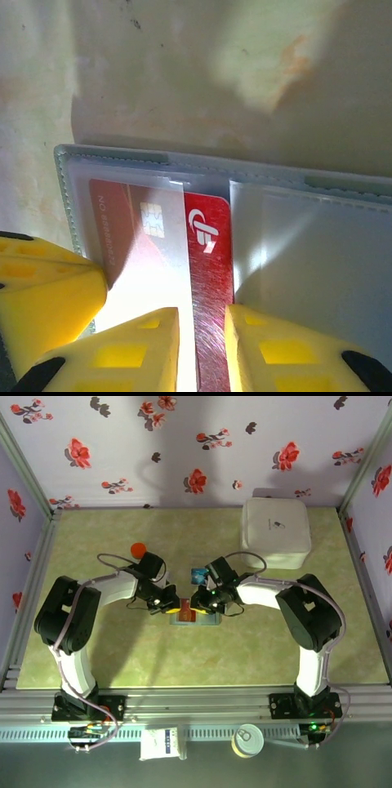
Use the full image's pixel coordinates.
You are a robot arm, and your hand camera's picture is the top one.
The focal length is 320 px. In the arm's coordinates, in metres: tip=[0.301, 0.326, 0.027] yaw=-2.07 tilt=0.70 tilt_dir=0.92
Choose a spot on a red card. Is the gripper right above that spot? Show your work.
Red card: pixel (211, 245)
Where the gripper would land: (218, 307)
Offset right in the picture ≈ -0.002 m
Offset up in the picture ≈ 0.022 m
Picture right, in the arm's axes = (cos(yaw), sin(yaw)) = (cos(-2.07), sin(-2.07)) = (-0.479, -0.878)
Picture up, in the arm's axes = (-sin(yaw), cos(yaw)) = (0.878, -0.479)
Move = offset right × picture right + offset up × picture up = -0.002 × (-0.479, -0.878) + 0.022 × (0.878, -0.479) = (0.020, -0.009) m
Goal = tip + move = (0.301, 0.326) + (0.020, -0.009) = (0.321, 0.317) m
Distance to move = √(0.020² + (-0.009)²) = 0.022 m
Lined up (within 0.02 m)? 0.022 ≥ 0.02, so no
